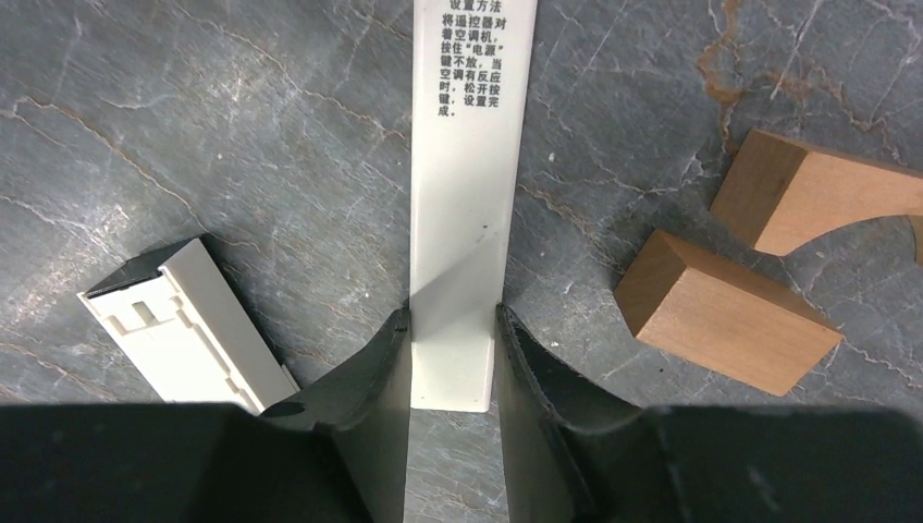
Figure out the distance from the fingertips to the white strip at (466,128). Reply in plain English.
The straight-line distance between the gripper tips and the white strip at (466,128) is 5.9 centimeters.
